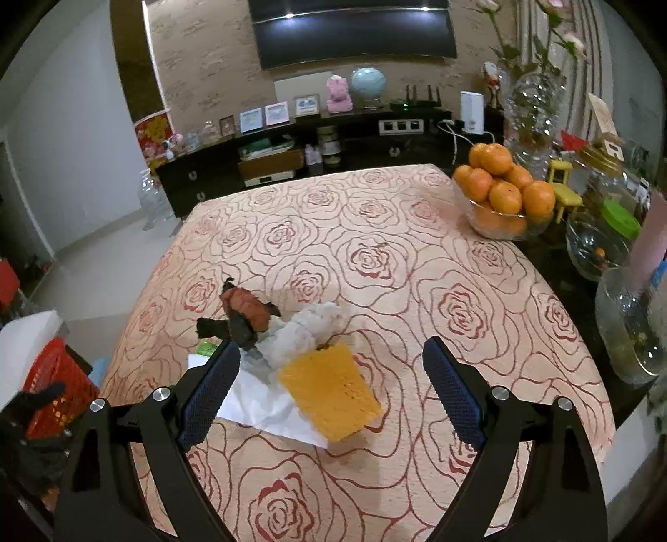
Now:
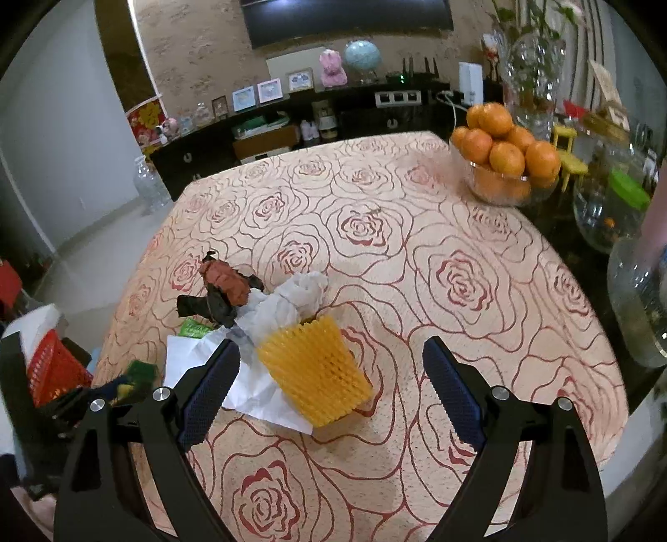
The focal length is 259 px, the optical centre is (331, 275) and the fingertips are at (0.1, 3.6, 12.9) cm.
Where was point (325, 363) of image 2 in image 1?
[338, 384]
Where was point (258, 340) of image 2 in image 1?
[276, 363]
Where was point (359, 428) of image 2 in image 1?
[369, 443]
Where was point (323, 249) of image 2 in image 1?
[333, 280]
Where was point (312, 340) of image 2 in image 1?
[326, 363]
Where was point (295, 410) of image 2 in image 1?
[310, 427]
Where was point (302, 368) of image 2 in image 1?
[316, 388]
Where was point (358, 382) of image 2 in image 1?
[368, 402]
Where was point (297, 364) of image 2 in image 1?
[312, 385]
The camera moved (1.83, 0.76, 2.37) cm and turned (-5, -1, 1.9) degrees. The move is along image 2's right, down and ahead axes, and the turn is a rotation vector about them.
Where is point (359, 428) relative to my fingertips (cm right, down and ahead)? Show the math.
In image 1: (369, 443)
Lens distortion: too large to triangulate
Depth ≈ 17.1 cm
Right of the camera ≈ 2.1 cm
Down from the camera ≈ 11.7 cm
From the fingertips = (right, down, depth) - fingertips = (2.1, 11.7, 17.1) - (0.1, 3.6, 12.9) = (2.0, 8.1, 4.2) cm
Would closing now pinch that exact spot? no
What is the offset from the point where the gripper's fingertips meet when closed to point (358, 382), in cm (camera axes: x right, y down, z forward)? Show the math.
In image 1: (368, 402)
Lens distortion: too large to triangulate
Depth ≈ 18.3 cm
Right of the camera ≈ 2.0 cm
Down from the camera ≈ 8.1 cm
From the fingertips = (right, down, depth) - fingertips = (2.0, 8.1, 18.3) - (0.1, 3.6, 12.9) = (1.9, 4.5, 5.4) cm
Would closing now pinch that exact spot? no
